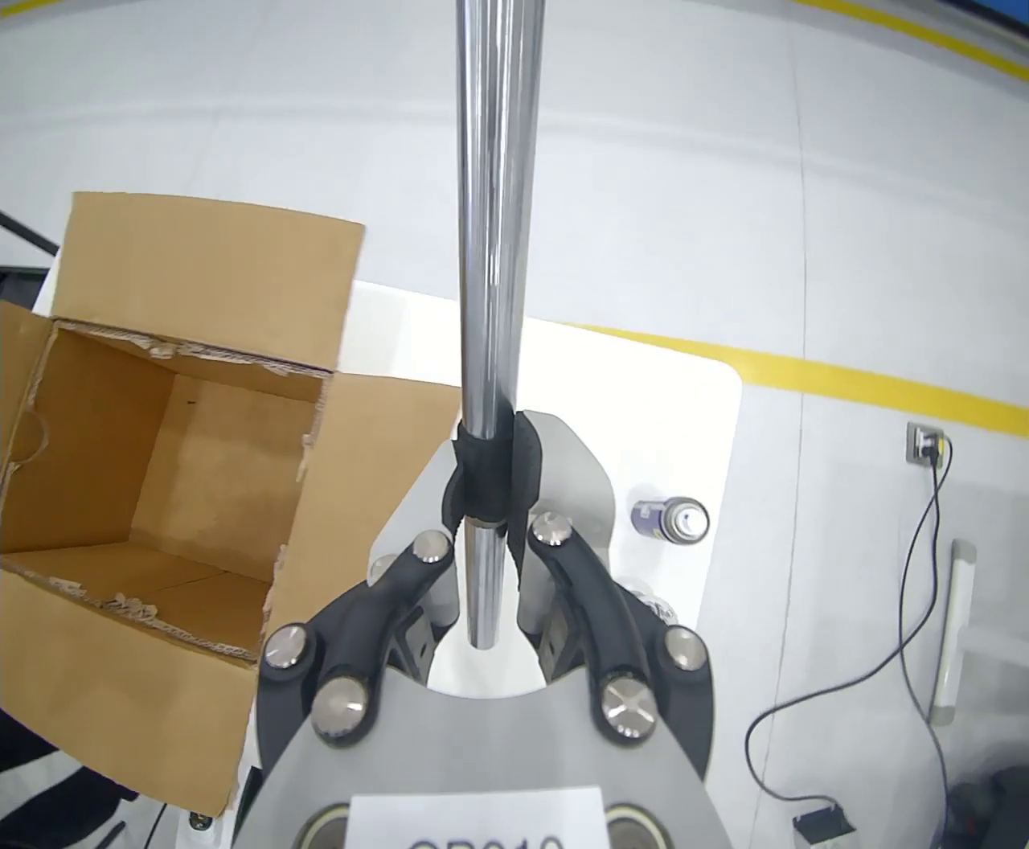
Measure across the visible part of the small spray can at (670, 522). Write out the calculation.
Real span ≈ 4.1 cm
Opposite edges: (670, 498), (670, 542)
Apparent span = 542 - 498 = 44 px
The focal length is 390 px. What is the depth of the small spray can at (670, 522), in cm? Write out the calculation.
Distance from the camera = focal length × real span / apparent span = 390 × 4.1 / 44 = 36.3 cm
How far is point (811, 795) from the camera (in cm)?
82.2
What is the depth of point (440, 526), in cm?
9.3
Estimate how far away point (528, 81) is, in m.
0.071
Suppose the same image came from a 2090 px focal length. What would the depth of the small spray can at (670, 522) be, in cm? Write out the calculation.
Distance from the camera = focal length × real span / apparent span = 2090 × 4.1 / 44 = 194.8 cm
